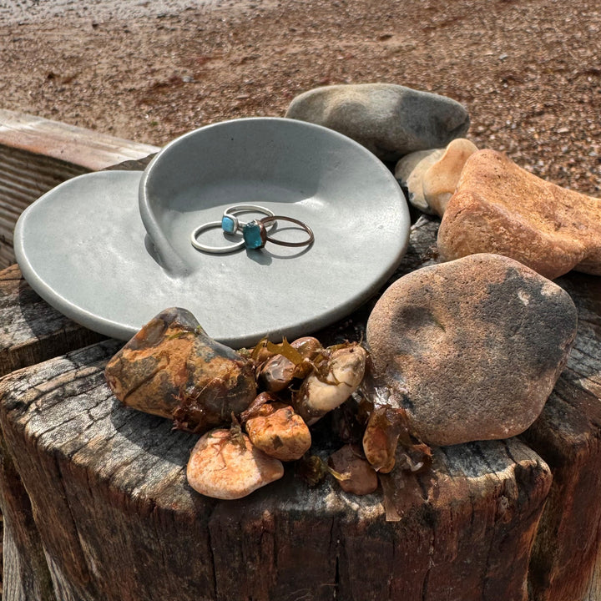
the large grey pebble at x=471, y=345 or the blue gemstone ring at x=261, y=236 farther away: the blue gemstone ring
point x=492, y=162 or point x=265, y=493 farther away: point x=492, y=162
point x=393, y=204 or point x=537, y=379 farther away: point x=393, y=204
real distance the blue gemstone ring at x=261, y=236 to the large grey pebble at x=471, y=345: 0.093 meters
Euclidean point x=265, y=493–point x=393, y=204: 0.127 meters
